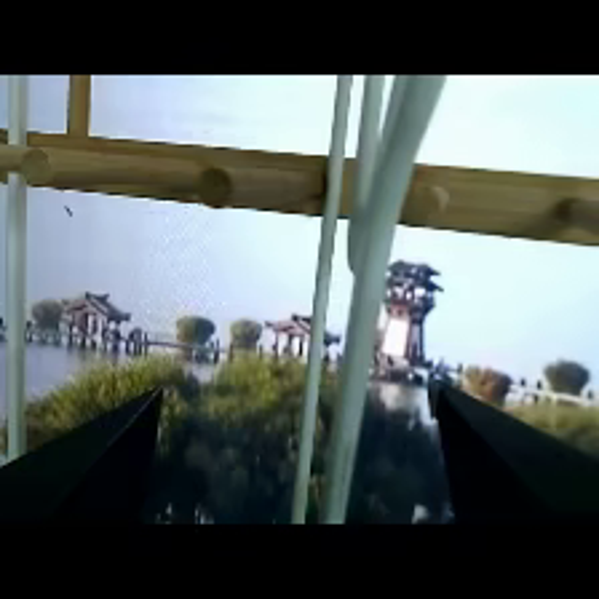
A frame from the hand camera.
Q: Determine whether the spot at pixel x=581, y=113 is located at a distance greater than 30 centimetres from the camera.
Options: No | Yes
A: No
